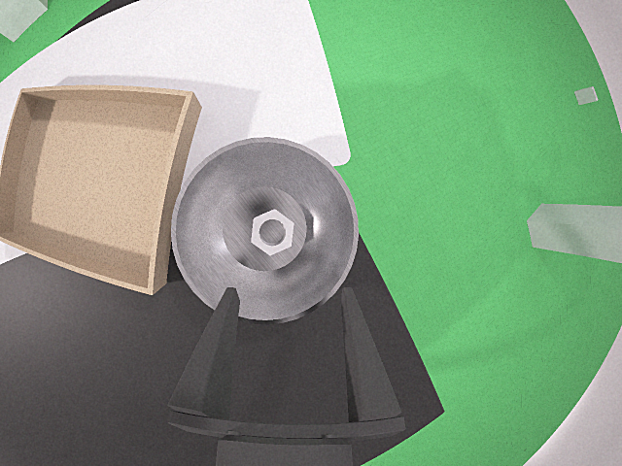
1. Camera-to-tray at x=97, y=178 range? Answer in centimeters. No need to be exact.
15 cm
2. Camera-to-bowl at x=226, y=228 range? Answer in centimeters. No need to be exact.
17 cm
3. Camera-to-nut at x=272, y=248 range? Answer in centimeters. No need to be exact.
17 cm
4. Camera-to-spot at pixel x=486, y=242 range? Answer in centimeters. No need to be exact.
106 cm
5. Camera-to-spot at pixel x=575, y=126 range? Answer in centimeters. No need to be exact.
122 cm
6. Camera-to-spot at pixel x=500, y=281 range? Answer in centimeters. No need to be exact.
111 cm
